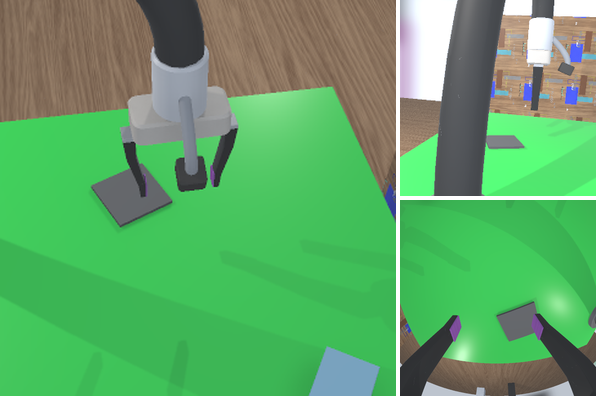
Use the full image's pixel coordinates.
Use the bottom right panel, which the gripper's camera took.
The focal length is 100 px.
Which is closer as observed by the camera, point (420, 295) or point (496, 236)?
point (496, 236)

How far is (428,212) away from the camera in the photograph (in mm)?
112

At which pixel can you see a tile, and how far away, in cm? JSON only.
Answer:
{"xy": [518, 321], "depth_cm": 20.4}

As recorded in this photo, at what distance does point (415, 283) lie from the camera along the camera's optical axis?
0.565ft

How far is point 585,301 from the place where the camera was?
0.196 metres

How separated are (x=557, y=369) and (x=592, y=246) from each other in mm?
2812

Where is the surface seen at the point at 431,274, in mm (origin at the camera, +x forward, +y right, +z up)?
(167, -138, 48)

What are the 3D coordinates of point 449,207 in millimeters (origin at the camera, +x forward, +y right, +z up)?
(115, -93, 176)

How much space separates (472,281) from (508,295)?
75 millimetres

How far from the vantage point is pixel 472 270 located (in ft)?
0.549

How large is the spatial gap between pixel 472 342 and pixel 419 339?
21.1cm

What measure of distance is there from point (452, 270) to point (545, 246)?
0.181 m

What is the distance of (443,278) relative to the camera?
17.1 cm

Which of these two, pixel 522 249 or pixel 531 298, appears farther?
pixel 531 298

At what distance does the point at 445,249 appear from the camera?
150mm

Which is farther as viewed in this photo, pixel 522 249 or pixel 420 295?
pixel 420 295

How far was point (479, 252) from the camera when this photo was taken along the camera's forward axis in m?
0.156

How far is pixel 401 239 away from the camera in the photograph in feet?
0.411
